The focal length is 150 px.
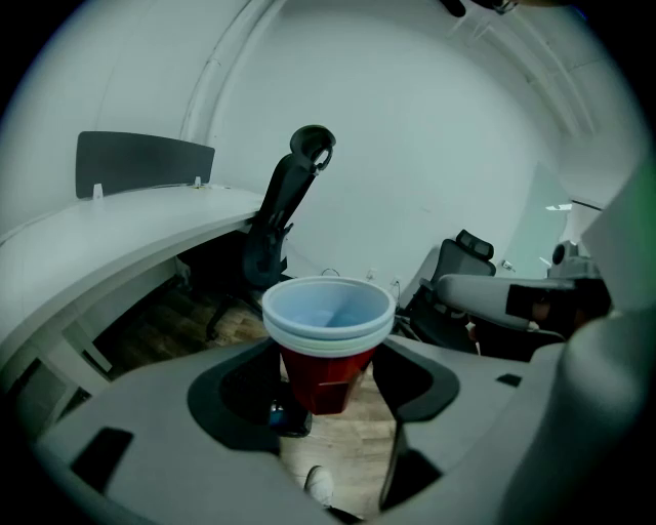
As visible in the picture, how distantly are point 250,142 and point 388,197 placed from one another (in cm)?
110.2

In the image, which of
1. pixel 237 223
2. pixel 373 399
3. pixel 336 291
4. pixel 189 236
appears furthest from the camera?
pixel 373 399

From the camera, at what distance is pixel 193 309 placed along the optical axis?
84.9 cm

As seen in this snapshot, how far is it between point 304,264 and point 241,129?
117.9cm

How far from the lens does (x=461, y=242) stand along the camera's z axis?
3.489 ft

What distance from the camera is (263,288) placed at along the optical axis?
765mm

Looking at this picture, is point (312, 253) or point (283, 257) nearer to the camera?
point (283, 257)

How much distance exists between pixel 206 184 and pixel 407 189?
4.728ft

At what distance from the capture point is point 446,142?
2.773 feet

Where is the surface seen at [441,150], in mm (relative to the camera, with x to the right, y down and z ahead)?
(892, -868, 883)

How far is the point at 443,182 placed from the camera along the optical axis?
3.242 feet

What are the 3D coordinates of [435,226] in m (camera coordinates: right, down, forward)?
(0.927, -0.305, 1.147)

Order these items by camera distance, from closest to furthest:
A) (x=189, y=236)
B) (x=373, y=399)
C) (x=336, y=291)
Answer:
(x=336, y=291) < (x=189, y=236) < (x=373, y=399)

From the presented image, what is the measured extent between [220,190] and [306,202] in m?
0.604

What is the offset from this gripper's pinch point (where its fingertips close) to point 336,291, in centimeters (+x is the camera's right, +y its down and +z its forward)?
(0.0, -3.1, 0.4)

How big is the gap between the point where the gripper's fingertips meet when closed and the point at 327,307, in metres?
0.021

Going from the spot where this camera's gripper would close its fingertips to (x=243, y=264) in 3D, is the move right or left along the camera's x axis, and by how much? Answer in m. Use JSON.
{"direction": "left", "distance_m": 0.372}

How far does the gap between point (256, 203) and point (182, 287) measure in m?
0.941

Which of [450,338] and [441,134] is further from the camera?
[441,134]

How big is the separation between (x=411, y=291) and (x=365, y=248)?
26.80 inches

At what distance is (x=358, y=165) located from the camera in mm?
1005

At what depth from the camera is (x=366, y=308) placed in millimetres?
106

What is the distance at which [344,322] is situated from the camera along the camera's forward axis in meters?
0.110

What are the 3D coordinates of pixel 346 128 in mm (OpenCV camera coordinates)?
(145, -937, 888)

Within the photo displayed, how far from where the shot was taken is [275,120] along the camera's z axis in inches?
32.60

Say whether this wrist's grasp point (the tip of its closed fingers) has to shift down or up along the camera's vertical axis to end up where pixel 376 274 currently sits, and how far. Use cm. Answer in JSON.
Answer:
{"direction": "down", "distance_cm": 6.1}

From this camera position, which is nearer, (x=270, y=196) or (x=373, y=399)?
(x=270, y=196)
